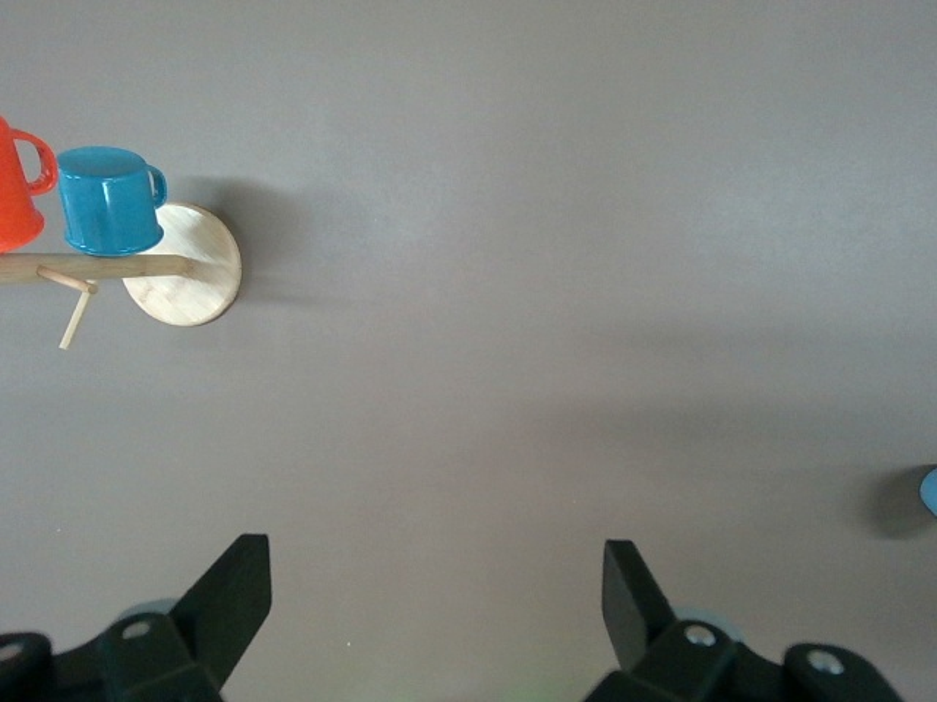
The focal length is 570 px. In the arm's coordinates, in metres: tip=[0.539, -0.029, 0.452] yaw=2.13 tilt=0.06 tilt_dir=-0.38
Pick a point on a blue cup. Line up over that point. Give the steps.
Blue cup: pixel (112, 190)
Going straight down, the gripper lands at: (484, 362)
Offset right in the picture ≈ -0.291 m
Offset up in the picture ≈ 0.166 m
Picture right, in the arm's axes = (cos(yaw), sin(yaw)) = (cos(2.13), sin(2.13)) = (-0.531, 0.848)
Picture up, in the arm's axes = (-sin(yaw), cos(yaw)) = (-0.848, -0.531)
Move = offset right * picture right + offset up * picture up = -0.291 * (-0.531, 0.848) + 0.166 * (-0.848, -0.531) = (0.014, -0.335) m
Target = tip + move = (0.539, -0.029) + (0.014, -0.335) = (0.553, -0.364) m
Distance to move = sqrt(0.014^2 + (-0.335)^2) = 0.335 m
Lined up already (within 0.02 m)? 0.335 >= 0.02, so no
